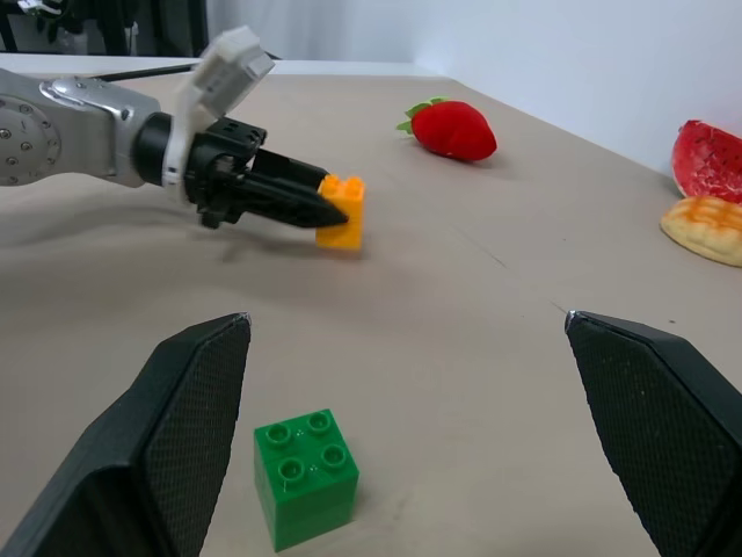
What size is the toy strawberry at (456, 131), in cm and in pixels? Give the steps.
True size: about 10.4 cm
Edges: (411, 109), (494, 150)
Apparent size = sqrt((494 - 411)^2 + (150 - 109)^2) = 93 px
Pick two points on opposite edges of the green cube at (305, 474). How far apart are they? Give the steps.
True size: about 4.5 cm
Edges: (290, 419), (322, 533)
Apparent size = sqrt((322 - 290)^2 + (533 - 419)^2) = 118 px
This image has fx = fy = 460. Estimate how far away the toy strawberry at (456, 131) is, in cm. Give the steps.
Depth = focal length * true size / apparent size = 460 * 10.4 / 93 = 51.4 cm
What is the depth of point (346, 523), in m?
0.179
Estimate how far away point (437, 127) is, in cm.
50.0
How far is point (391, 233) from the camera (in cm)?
36.5
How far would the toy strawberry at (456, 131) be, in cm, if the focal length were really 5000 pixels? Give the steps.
Depth = focal length * true size / apparent size = 5000 * 10.4 / 93 = 559.1 cm
